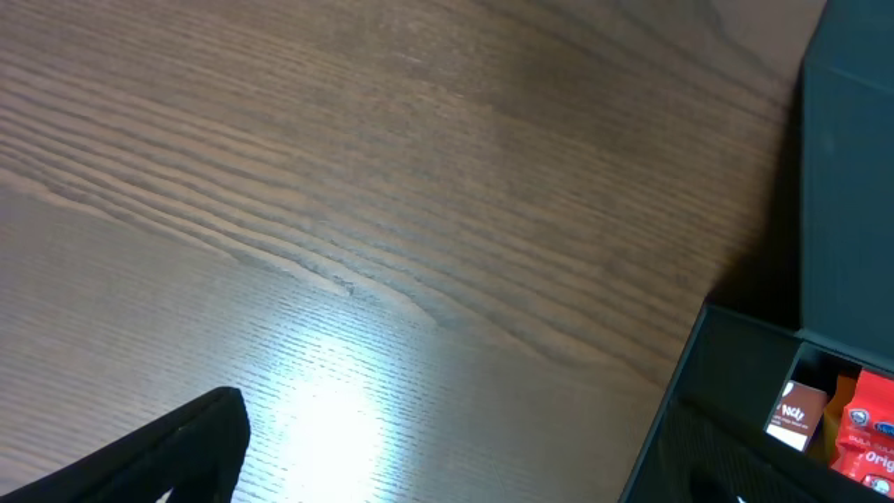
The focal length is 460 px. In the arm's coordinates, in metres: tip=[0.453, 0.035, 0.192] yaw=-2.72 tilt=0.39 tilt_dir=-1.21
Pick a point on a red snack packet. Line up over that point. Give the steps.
Red snack packet: at (863, 442)
Spot straight below the gripper: (440, 284)
Offset right in the picture ≈ 0.237 m
Offset up in the picture ≈ -0.079 m
Picture right, in the arm's axes = (cos(yaw), sin(yaw)) = (cos(-2.72), sin(-2.72)) = (-0.912, -0.409)
Picture up, in the arm's axes = (-sin(yaw), cos(yaw)) = (0.409, -0.912)
Move = offset right × picture right + offset up × picture up = 0.237 × (-0.912, -0.409) + (-0.079) × (0.409, -0.912) = (-0.248, -0.025) m
New position = tip + move = (0.453, 0.035) + (-0.248, -0.025) = (0.205, 0.010) m
Length of the move = √((-0.248)² + (-0.025)²) = 0.249 m
Lined up to begin with (within 0.02 m)? 0.249 ≥ 0.02, so no
